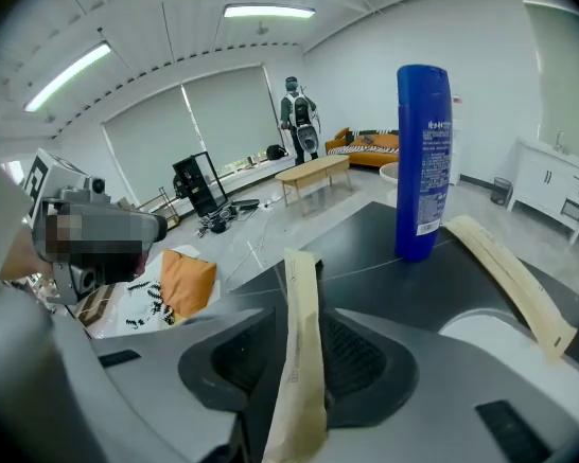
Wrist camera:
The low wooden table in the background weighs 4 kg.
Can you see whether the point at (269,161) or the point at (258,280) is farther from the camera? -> the point at (269,161)
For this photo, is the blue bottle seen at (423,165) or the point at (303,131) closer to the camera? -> the blue bottle seen at (423,165)
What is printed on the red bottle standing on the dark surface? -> The bottle standing on the dark surface is blue, not red, and it has small white print and a barcode label.
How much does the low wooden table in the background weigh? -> The low wooden table weighs 4 kg.
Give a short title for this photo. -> Gripper view of a bottle in a bright room
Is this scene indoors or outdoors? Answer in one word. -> Indoors
